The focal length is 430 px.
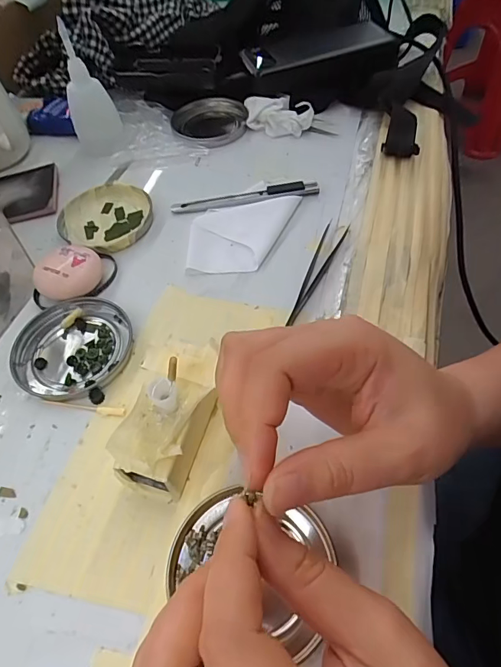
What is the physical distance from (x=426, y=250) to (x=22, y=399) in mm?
300

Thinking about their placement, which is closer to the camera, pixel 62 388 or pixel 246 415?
pixel 246 415

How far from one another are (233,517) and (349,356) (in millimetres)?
72

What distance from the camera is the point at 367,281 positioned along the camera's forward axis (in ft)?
1.021

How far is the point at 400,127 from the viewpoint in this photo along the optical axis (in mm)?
378

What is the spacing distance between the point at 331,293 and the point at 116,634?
0.235 meters

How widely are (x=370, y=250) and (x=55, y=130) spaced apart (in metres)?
0.356

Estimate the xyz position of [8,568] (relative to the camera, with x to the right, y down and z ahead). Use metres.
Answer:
(-0.124, 0.121, 0.223)

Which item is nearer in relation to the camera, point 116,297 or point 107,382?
point 107,382

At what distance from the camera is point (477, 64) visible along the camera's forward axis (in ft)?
5.595

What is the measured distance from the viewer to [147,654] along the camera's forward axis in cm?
12.4

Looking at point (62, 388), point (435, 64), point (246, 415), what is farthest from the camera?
point (435, 64)

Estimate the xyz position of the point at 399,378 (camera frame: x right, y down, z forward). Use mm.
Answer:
(59, 18, 171)

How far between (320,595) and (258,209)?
0.291 meters

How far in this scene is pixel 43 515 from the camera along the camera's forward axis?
238 mm

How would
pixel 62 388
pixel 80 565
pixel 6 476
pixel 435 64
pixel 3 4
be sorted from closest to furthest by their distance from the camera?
1. pixel 80 565
2. pixel 6 476
3. pixel 62 388
4. pixel 435 64
5. pixel 3 4

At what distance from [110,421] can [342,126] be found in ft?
1.168

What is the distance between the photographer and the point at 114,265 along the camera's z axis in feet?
1.131

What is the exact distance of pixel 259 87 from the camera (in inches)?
17.05

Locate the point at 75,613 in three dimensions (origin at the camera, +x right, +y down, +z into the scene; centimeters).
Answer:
(-8.4, 13.5, 21.0)

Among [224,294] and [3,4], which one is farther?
[3,4]

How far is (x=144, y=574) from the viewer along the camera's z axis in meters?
0.217

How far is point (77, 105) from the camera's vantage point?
0.406m
